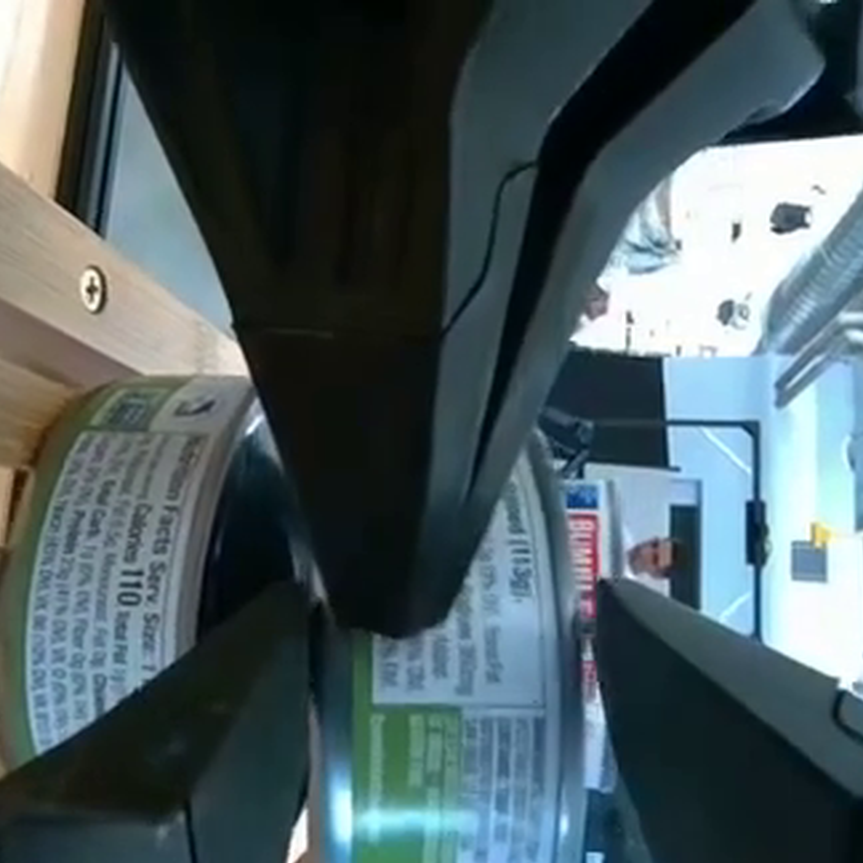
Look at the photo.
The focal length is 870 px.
**Question:** how do i move the hand so it points straight at the can at 448,797, left/right and up/down
In mm, please.
**Answer:** right: 0 mm, down: 14 mm

